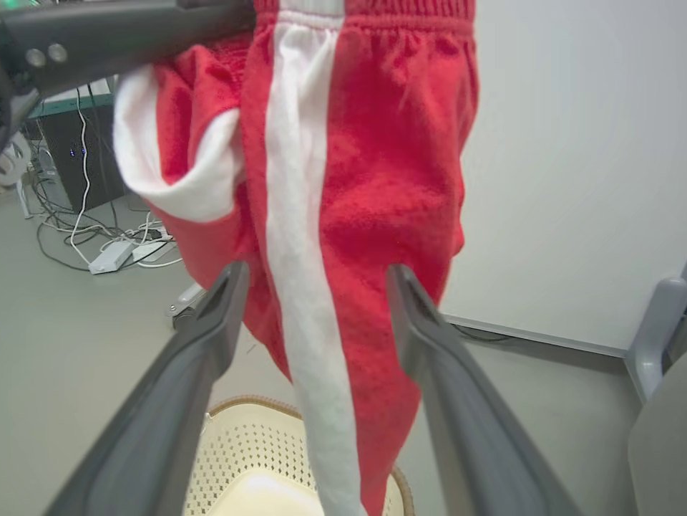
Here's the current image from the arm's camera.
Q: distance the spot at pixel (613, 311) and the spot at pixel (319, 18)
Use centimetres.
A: 75.0
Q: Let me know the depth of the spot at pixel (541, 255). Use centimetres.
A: 63.9
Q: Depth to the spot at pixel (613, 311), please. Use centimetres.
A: 64.2
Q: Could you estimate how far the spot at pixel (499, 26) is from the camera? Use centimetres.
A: 50.6
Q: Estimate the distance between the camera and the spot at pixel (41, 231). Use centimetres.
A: 140.3
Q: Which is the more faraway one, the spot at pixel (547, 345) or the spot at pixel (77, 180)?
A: spot at pixel (77, 180)
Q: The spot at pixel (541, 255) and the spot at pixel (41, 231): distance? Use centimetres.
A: 182.9
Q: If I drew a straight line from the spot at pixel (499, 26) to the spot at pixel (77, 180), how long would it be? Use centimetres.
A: 167.1
